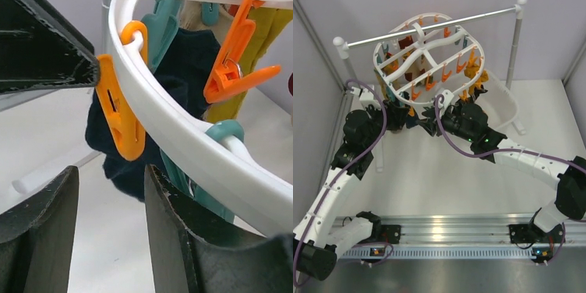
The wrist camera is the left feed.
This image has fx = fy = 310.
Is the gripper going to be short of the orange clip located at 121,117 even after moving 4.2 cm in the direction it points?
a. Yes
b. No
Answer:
b. No
